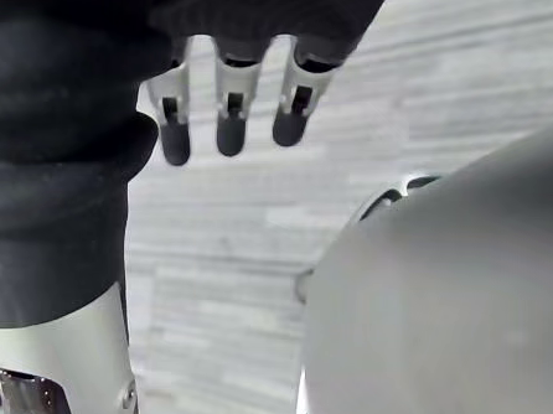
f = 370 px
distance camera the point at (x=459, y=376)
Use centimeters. Around 9.6 centimeters.
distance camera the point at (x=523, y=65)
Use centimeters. Around 59.2 centimeters.
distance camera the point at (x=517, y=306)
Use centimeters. Around 9.5 centimeters.
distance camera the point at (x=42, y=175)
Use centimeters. Around 4.8 centimeters.
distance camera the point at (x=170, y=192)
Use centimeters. Around 82.8 centimeters.
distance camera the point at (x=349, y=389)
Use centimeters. Around 11.1 centimeters.
